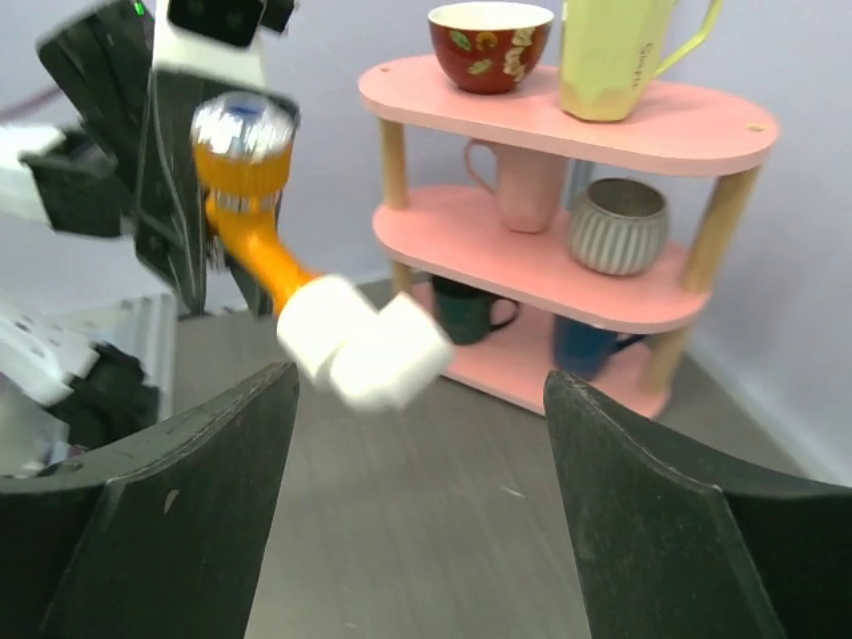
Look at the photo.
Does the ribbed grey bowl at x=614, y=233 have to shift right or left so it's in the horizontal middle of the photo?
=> left
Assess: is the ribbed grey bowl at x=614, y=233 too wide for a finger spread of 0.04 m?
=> yes
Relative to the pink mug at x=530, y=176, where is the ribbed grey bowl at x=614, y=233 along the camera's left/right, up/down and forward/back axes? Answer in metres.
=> right 0.071 m / down 0.070 m / back 0.052 m
